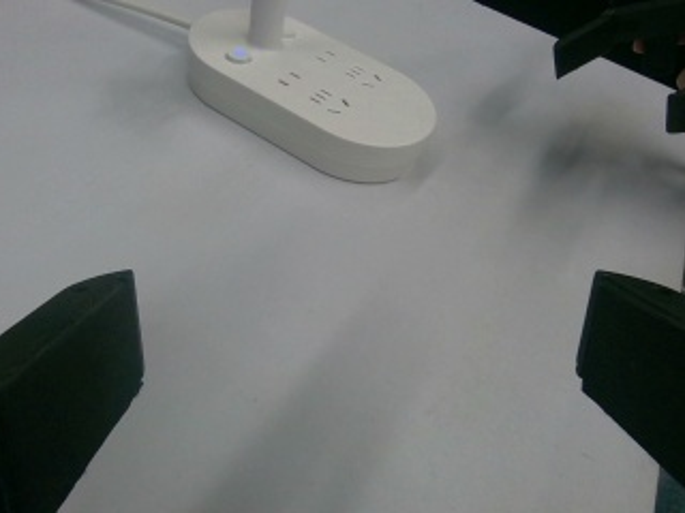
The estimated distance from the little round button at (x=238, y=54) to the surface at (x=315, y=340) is 193 millimeters.
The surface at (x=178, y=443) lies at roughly 175 millimeters from the camera.
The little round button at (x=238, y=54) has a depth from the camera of 292 millimeters.
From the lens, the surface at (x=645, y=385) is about 77 millimeters away.
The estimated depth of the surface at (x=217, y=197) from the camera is 258 millimeters.
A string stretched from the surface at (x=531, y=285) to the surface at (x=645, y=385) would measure 204 millimeters.
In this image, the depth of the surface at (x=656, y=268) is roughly 308 millimeters.
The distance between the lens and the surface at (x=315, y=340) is 217 millimeters.
